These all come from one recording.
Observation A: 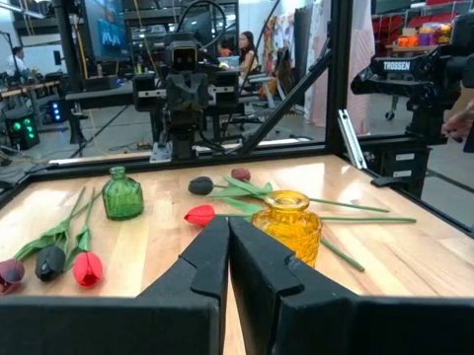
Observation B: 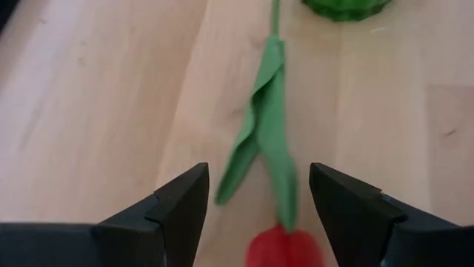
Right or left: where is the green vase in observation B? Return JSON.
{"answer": "right"}
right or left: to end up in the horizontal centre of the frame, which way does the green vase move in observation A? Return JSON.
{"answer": "right"}
